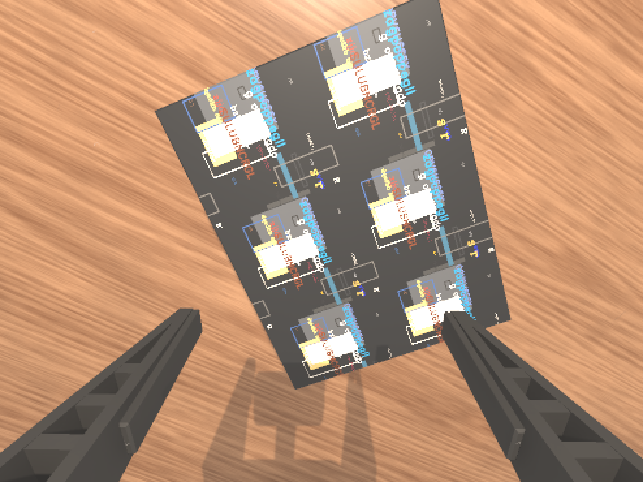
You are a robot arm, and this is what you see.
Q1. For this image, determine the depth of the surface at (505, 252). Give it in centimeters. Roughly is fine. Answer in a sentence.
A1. Its depth is about 28 cm.

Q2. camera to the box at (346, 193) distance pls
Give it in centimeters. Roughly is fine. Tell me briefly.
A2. 16 cm.

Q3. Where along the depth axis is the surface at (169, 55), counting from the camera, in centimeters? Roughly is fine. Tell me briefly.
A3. 23 cm, roughly.

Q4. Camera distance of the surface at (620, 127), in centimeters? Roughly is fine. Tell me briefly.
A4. About 25 cm.

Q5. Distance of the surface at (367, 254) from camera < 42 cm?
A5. yes

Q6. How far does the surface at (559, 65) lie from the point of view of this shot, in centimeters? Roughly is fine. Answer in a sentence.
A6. I'd say 24 cm.

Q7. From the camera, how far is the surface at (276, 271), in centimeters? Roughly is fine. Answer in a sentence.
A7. It's roughly 17 cm from the lens.

